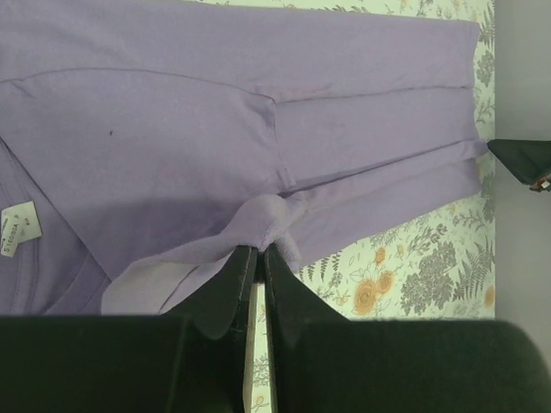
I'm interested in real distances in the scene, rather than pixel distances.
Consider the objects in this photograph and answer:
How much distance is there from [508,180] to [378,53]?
0.40 m

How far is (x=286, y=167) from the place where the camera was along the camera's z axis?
1.276 feet

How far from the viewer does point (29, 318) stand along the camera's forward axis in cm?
3.3

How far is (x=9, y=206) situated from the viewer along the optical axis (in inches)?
9.60

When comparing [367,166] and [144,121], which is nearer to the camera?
[144,121]

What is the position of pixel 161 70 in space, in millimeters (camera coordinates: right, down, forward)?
(-89, -106, 299)

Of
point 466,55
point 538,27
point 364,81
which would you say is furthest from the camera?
point 538,27

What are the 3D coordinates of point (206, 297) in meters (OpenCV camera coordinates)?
(-0.016, 0.021, 0.089)

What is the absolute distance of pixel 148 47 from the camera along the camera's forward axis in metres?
0.29

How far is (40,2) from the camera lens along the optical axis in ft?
0.80

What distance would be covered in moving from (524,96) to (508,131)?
0.06m

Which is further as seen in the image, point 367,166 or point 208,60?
point 367,166

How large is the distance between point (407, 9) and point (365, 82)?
5.43 inches

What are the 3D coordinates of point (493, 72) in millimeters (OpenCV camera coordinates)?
(372, -228, 669)

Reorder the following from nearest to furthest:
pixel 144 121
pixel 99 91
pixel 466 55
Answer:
pixel 99 91 → pixel 144 121 → pixel 466 55

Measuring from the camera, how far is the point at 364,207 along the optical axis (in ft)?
1.54

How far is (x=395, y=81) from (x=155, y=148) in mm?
325

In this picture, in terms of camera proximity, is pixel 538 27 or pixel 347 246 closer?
pixel 347 246

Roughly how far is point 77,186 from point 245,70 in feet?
0.57

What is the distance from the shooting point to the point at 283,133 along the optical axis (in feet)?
1.26

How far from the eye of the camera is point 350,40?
43.2cm

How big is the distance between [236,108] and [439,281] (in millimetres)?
433

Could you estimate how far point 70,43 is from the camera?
0.846 feet
